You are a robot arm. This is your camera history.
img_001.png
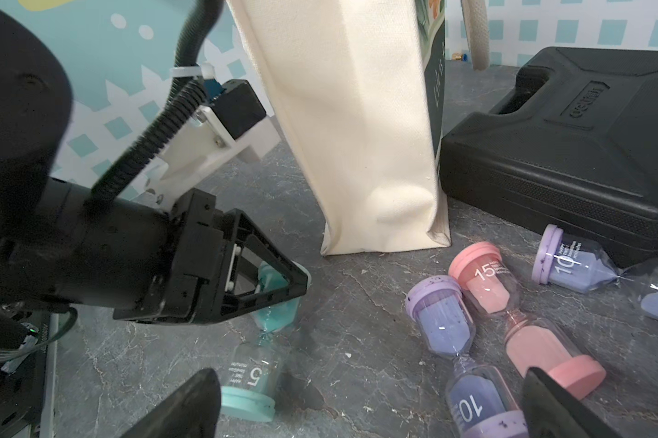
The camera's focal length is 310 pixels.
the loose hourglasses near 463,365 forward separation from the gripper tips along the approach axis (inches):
3
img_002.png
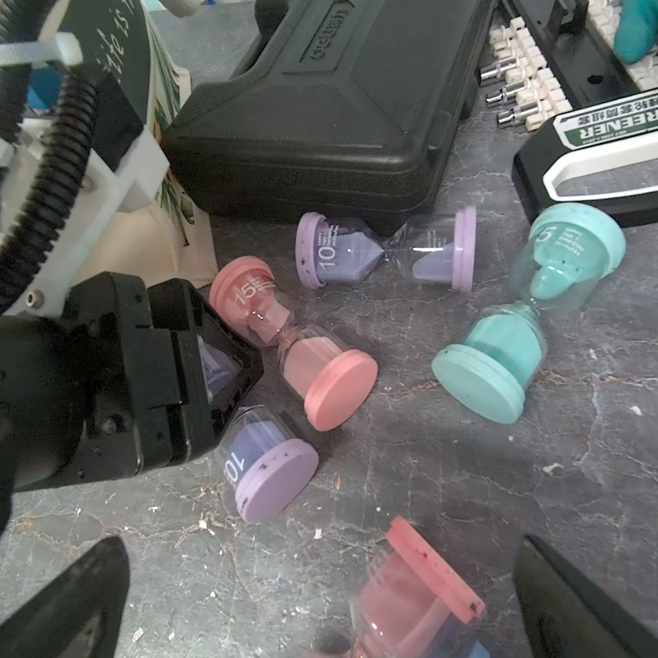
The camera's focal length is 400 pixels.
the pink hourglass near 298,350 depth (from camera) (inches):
8
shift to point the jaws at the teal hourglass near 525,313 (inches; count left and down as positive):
(-4, -1)
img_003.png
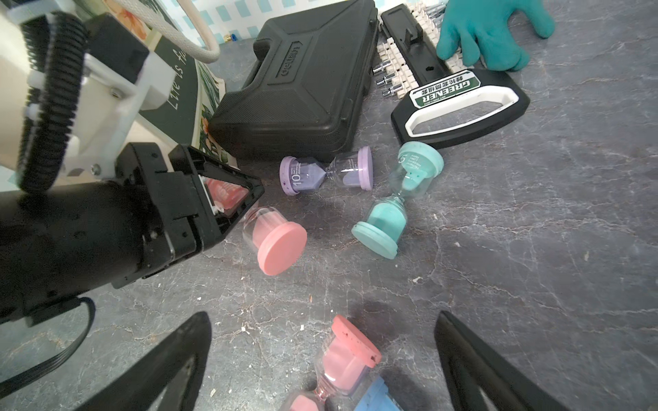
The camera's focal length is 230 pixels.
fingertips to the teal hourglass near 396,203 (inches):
6
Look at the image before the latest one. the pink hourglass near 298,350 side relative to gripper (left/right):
left
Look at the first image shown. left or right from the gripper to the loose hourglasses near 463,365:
right
